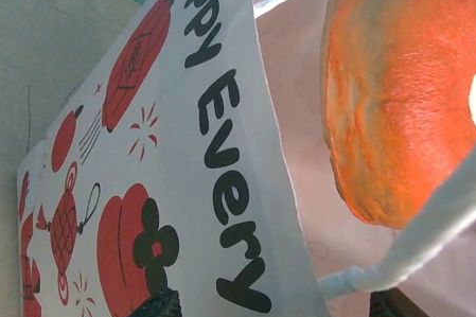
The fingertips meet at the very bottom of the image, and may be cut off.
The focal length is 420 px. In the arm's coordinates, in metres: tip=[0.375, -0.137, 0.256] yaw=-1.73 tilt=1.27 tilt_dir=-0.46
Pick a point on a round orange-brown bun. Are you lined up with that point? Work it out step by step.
Round orange-brown bun: pixel (409, 78)
Going straight down, the gripper lands at: (274, 307)
Offset right in the picture ≈ 0.015 m
Offset up in the picture ≈ 0.058 m
Picture right, in the arm's axes = (cos(yaw), sin(yaw)) = (cos(-1.73), sin(-1.73)) = (-0.159, -0.987)
Picture up, in the arm's axes = (-sin(yaw), cos(yaw)) = (0.987, -0.159)
Move = offset right × picture right + offset up × picture up = 0.015 × (-0.159, -0.987) + 0.058 × (0.987, -0.159) = (0.055, -0.024) m
Target = tip + move = (0.375, -0.137) + (0.055, -0.024) = (0.430, -0.161) m
Distance to move = √(0.055² + (-0.024)²) = 0.060 m
Lined up (within 0.02 m)? 0.060 ≥ 0.02, so no
